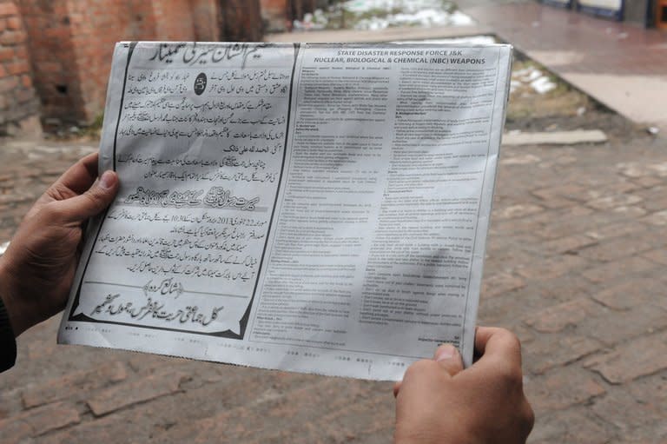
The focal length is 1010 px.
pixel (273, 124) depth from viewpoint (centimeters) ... 87.7
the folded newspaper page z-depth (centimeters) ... 84.9
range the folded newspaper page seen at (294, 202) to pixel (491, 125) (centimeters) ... 17.5
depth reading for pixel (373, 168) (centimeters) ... 83.8
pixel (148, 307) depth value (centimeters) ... 84.6
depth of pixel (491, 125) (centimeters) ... 80.7
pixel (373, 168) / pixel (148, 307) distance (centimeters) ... 22.0
